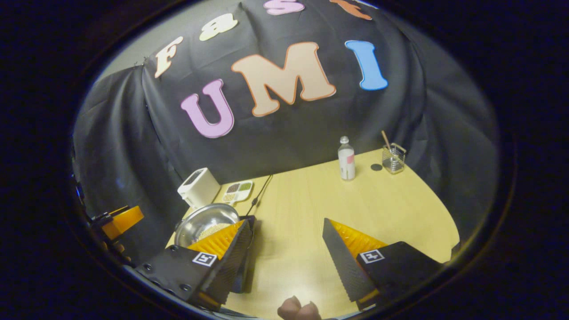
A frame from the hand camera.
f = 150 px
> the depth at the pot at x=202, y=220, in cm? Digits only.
44.4
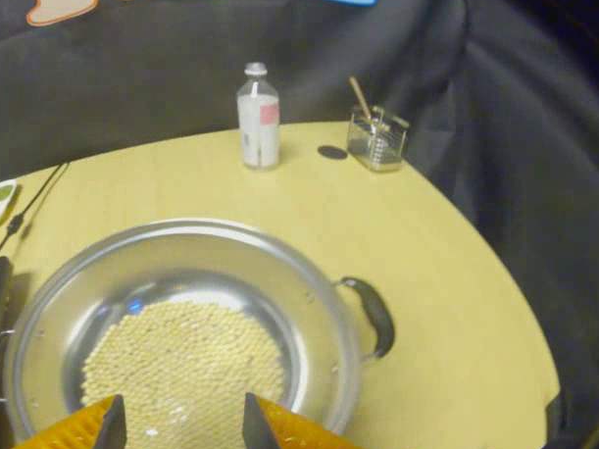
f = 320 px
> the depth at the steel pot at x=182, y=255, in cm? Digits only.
28.7
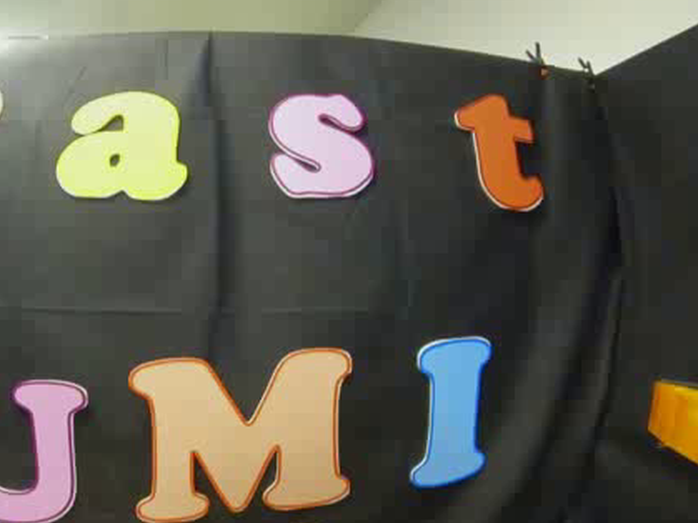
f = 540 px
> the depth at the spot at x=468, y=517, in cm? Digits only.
83.7
